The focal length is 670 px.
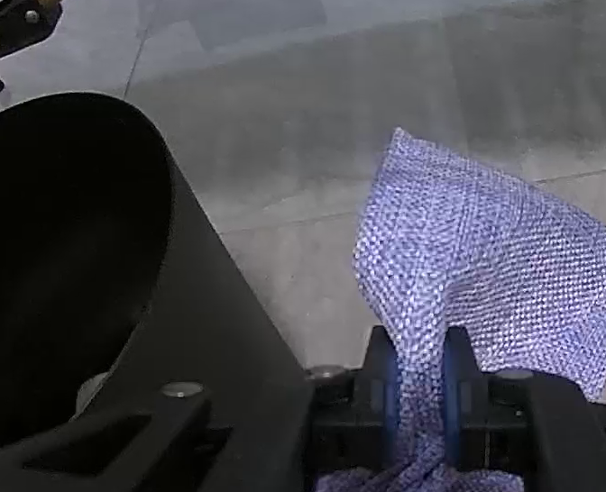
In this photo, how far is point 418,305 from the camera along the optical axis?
0.464ft

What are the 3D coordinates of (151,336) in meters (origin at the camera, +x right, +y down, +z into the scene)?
(-0.055, 0.033, 0.238)

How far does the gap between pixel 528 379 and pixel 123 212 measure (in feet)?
1.099

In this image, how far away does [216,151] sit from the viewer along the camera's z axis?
685mm

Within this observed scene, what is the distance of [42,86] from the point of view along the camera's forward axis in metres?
0.867

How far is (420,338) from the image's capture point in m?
0.136

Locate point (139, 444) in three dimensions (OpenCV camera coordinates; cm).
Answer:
(-2.1, 2.5, 7.9)

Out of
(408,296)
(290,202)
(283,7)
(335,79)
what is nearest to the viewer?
(408,296)

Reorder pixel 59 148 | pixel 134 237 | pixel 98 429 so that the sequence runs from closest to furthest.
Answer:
pixel 98 429
pixel 59 148
pixel 134 237

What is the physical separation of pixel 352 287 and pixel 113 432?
1.531 ft

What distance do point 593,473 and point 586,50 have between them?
65.1cm

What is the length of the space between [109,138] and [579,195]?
0.383 metres

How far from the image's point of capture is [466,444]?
9.3cm

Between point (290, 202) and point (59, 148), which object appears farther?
point (290, 202)

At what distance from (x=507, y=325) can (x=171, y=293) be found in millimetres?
135

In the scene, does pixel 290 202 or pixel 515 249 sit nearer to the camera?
pixel 515 249

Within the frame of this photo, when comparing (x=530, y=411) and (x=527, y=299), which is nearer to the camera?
(x=530, y=411)

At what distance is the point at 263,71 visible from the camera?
2.427 feet

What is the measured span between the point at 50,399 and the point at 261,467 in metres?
0.422

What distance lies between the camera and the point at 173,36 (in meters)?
0.840

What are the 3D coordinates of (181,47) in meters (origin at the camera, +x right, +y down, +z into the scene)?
(-0.159, -0.246, 0.816)

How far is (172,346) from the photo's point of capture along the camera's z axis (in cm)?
25.1

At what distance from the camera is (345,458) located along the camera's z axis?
0.094m
